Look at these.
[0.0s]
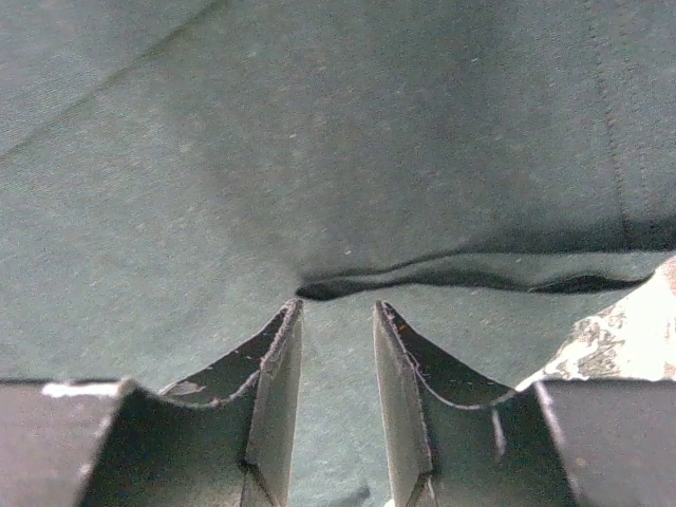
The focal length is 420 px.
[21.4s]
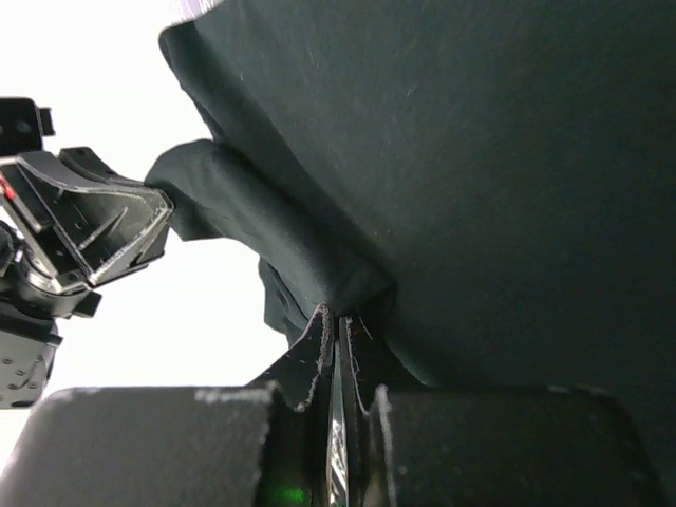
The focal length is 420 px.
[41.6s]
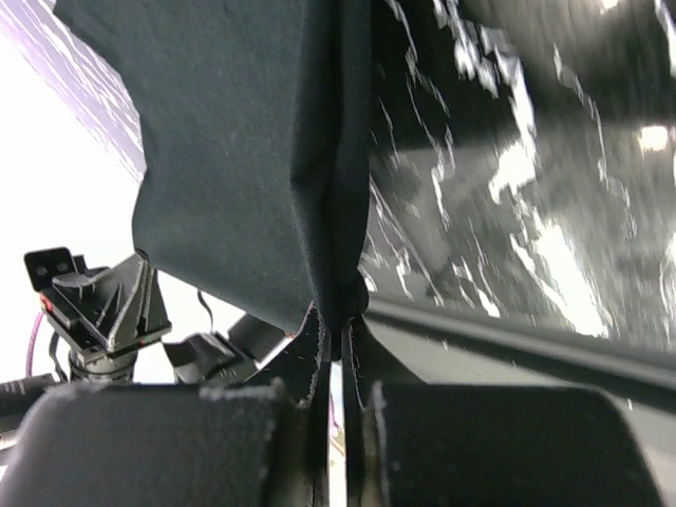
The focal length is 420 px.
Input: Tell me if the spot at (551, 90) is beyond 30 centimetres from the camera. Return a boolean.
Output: False
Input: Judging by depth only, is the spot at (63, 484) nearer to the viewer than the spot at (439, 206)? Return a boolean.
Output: True
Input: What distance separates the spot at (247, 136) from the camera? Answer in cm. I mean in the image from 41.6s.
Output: Somewhere near 22.1 centimetres.
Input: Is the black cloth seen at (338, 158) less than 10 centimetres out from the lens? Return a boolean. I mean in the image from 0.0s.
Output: False
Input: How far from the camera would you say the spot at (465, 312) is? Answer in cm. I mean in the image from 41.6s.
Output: Close to 22.7 centimetres.
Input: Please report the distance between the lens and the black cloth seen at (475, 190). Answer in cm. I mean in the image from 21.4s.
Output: Its depth is about 10.2 centimetres.
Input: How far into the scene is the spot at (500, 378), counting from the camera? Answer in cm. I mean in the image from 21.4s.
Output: It's roughly 12.2 centimetres from the lens.
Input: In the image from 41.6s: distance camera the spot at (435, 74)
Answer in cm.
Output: Its depth is about 13.5 centimetres.
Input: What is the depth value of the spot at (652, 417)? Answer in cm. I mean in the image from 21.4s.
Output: Its depth is about 8.6 centimetres.
